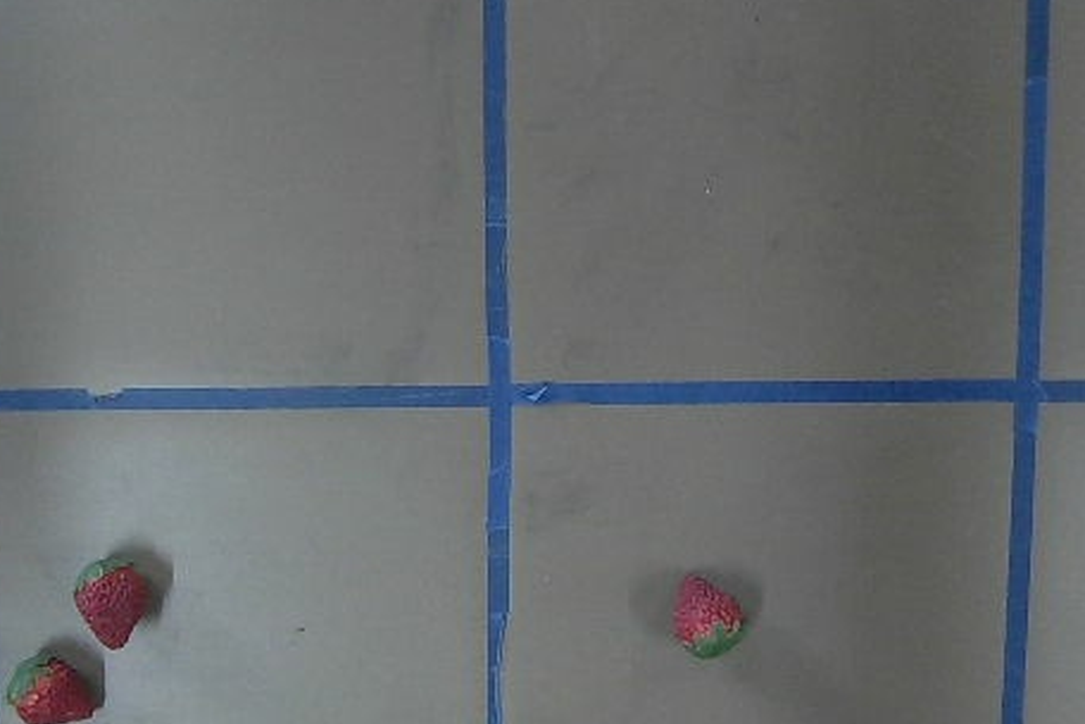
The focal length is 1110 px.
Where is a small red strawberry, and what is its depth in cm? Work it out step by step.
Position in the image: (110, 589)
Edge pixels: (87, 621), (140, 577)
Apparent size = √((140 − 87)² + (621 − 577)²) = 69 px
Real size ≈ 2.9 cm
Distance = focal length × real size ÷ apparent size = 1110 × 2.9 ÷ 69 = 46.7 cm
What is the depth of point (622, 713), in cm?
51.5
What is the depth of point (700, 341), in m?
0.496
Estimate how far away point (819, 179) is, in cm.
48.6
